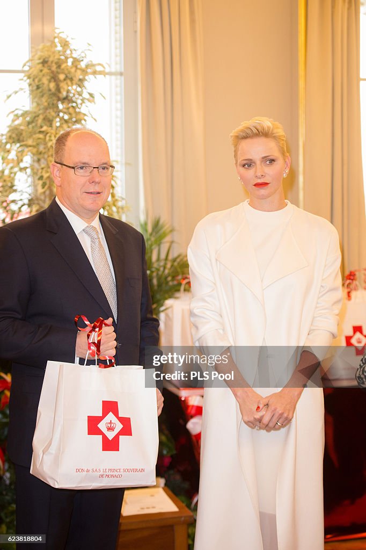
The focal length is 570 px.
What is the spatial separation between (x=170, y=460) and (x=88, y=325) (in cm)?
156

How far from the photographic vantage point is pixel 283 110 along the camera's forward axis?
16.4ft

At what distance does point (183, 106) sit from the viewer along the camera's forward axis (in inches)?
186

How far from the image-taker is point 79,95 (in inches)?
157

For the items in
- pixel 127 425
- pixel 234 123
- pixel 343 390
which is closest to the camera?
pixel 127 425

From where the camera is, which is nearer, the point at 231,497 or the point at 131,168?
the point at 231,497

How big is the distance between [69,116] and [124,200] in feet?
3.22

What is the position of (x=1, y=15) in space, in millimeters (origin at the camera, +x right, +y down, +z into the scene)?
(-1503, -2143, 4727)

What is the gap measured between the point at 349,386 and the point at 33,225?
68.9 inches

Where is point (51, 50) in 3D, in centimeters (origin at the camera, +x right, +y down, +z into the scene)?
(-93, -158, 402)

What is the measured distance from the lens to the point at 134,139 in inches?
193

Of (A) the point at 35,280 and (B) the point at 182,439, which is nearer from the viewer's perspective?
(A) the point at 35,280

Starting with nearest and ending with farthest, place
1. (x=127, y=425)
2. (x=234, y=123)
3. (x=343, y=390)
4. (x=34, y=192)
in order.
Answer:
1. (x=127, y=425)
2. (x=343, y=390)
3. (x=34, y=192)
4. (x=234, y=123)

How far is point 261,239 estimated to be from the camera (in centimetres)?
198

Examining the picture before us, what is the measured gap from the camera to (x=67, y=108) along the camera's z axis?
3.94 m

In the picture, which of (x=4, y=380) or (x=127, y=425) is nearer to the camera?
(x=127, y=425)

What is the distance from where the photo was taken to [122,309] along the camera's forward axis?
185 cm

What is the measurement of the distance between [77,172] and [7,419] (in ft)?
4.84

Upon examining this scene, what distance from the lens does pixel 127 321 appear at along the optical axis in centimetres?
186

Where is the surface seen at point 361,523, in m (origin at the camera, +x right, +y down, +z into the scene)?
(0.87, 1.21, 2.77)

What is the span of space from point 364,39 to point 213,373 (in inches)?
116

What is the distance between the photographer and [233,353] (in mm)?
1882

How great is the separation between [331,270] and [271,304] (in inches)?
9.6
